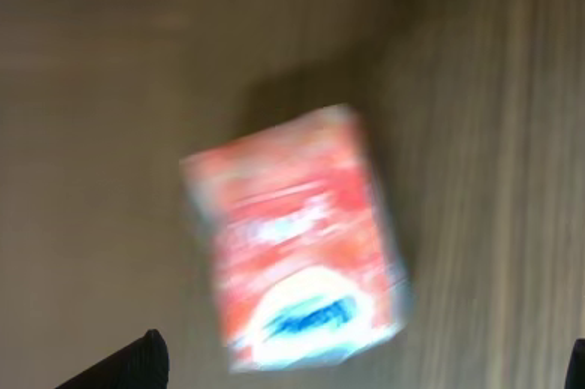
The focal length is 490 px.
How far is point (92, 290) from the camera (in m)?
0.196
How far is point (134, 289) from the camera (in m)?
0.191
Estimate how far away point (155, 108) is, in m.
0.186
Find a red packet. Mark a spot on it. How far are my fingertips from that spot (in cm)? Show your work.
Where the fingertips would meet: at (365, 362), depth: about 9.5 cm
Red packet: at (309, 274), depth: about 14.7 cm
Forward = object depth - fingertip depth = 14.7 - 9.5 = 5.2 cm
Right of the fingertips: about -1.7 cm
Down from the fingertips: about -0.7 cm
Total distance = sqrt(forward^2 + right^2 + down^2) = sqrt(5.2^2 + (-1.7)^2 + (-0.7)^2) = 5.5 cm
